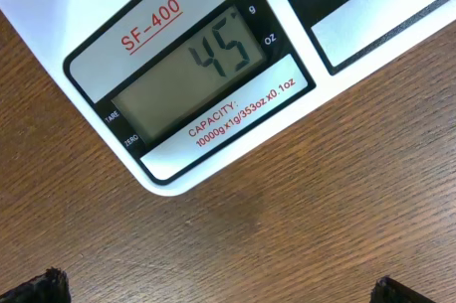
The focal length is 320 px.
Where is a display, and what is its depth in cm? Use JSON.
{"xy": [219, 55], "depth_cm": 10.5}
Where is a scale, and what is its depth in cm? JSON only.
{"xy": [190, 75], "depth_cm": 10.8}
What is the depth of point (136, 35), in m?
0.104
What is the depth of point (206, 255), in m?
0.147
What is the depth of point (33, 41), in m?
0.107
